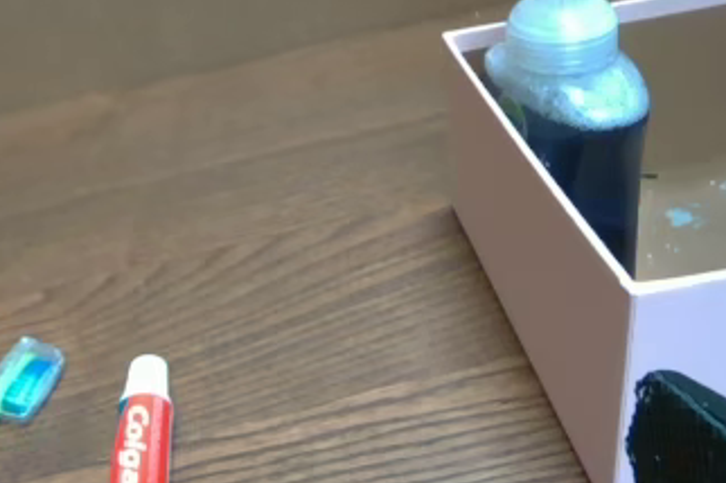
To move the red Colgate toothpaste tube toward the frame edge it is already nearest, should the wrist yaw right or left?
Right.
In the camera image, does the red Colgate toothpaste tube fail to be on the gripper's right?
Yes.
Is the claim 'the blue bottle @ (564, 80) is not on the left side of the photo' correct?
Yes.
